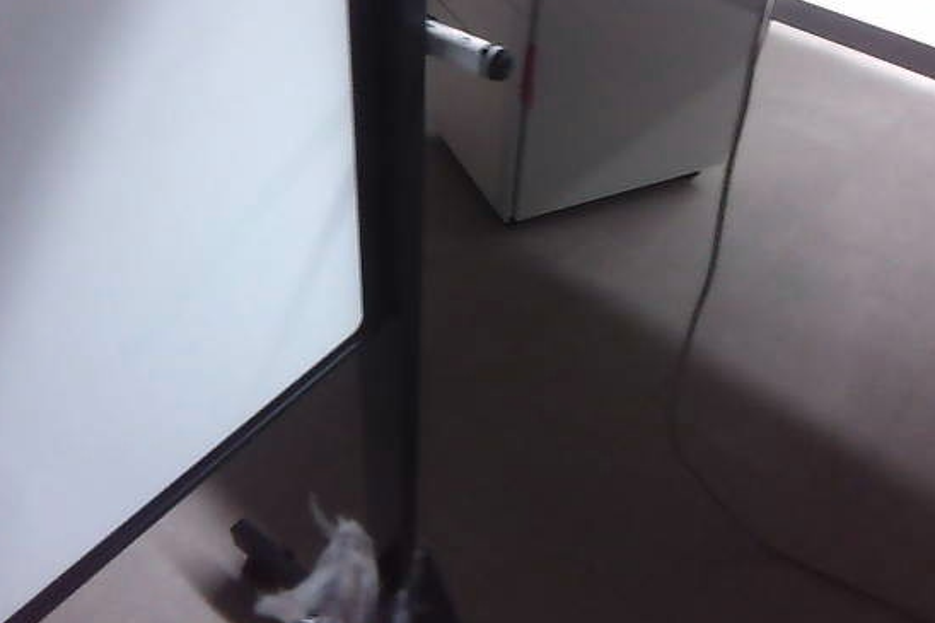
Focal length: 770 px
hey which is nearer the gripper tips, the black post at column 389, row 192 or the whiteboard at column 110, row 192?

the whiteboard

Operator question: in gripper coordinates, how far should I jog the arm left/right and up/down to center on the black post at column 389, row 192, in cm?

left: 3 centimeters and down: 9 centimeters

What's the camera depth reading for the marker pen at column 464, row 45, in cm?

36 centimeters

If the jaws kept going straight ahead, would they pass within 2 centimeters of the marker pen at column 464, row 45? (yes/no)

yes

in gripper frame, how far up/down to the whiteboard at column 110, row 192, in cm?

down: 3 centimeters

